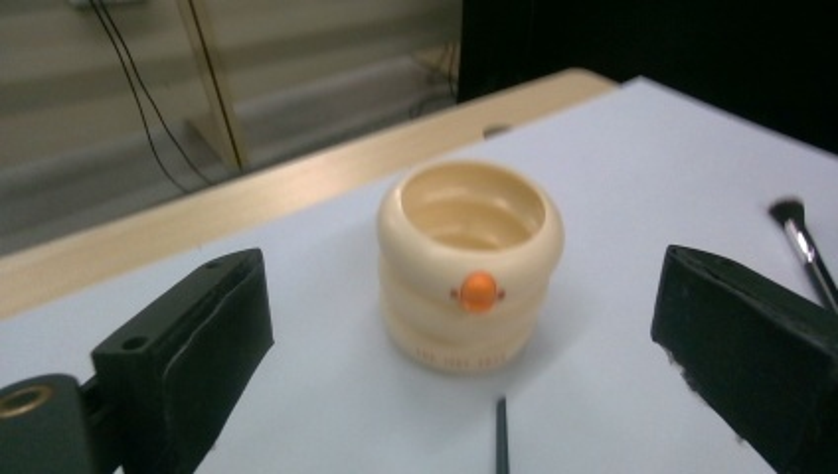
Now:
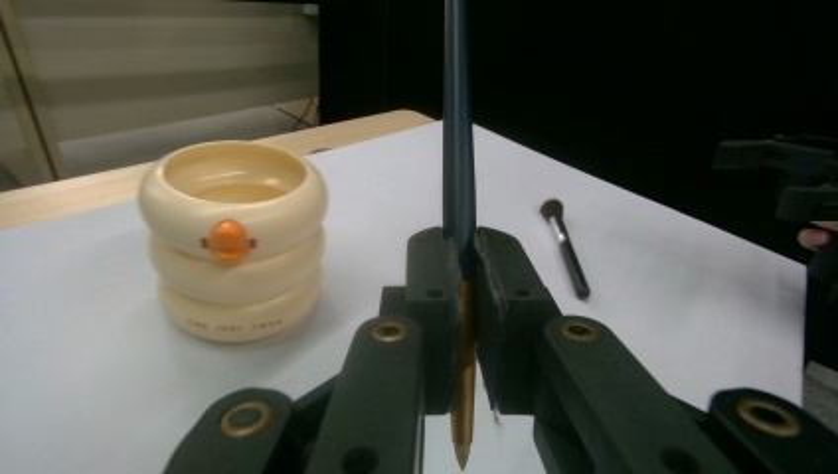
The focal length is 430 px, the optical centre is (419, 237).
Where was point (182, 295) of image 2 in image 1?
[412, 326]
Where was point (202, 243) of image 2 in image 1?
[451, 294]
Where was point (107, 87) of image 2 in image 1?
[269, 51]
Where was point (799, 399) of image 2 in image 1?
out of view
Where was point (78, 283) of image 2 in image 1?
[304, 291]
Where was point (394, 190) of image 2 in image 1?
[586, 183]
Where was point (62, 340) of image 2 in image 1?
[303, 353]
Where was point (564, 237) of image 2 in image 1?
[812, 253]
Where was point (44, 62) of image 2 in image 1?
[222, 32]
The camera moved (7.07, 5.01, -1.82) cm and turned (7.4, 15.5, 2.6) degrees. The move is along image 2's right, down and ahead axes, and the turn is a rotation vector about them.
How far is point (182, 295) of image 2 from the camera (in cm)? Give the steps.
Match in image 1: (412, 326)
Lens distortion: small
With the camera's turn undone = (412, 326) rotated by (-7.4, -15.5, -2.6) degrees = (295, 394)
Shift in x = 295 - 182 = 113 px
Pixels from centre = 295 - 419 = -124 px
Depth = (focal length * move right - pixels from centre * move ahead) / shift = (430 * 7.07 - (-124) * (-1.82)) / 113 = (3040.1 - 225.68) / 113 = 2814.42 / 113 = 24.9 cm
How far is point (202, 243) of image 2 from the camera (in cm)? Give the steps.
Match in image 1: (451, 294)
Lens distortion: small
With the camera's turn undone = (451, 294) rotated by (-7.4, -15.5, -2.6) degrees = (337, 355)
Shift in x = 337 - 202 = 135 px
Pixels from centre = 337 - 419 = -82 px
Depth = (focal length * move right - pixels from centre * move ahead) / shift = (430 * 7.07 - (-82) * (-1.82)) / 135 = (3040.1 - 149.24) / 135 = 2890.86 / 135 = 21.4 cm
